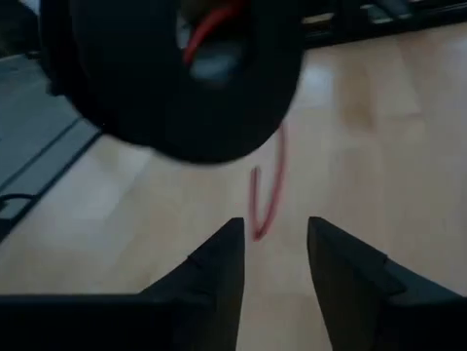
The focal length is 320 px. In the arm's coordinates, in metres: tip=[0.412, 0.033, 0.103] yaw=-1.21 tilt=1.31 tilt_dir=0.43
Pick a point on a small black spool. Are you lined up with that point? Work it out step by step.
Small black spool: at (112, 62)
Spot straight below the gripper: (276, 230)
Offset right in the image ≈ -0.023 m
Offset up in the image ≈ -0.010 m, ignoring height (the point only appears above the landing spot because of the viewpoint)
Image right, in the arm's axes = (cos(yaw), sin(yaw)) = (cos(-1.21), sin(-1.21)) = (0.353, -0.936)
Image up, in the arm's axes = (-sin(yaw), cos(yaw)) = (0.936, 0.353)
Move = offset right × image right + offset up × image up = -0.023 × (0.353, -0.936) + (-0.010) × (0.936, 0.353) = (-0.017, 0.018) m
New position = tip + move = (0.412, 0.033) + (-0.017, 0.018) = (0.395, 0.051) m
Distance to move = √((-0.017)² + 0.018²) = 0.025 m
Lined up (within 0.02 m)? 0.025 ≥ 0.02, so no
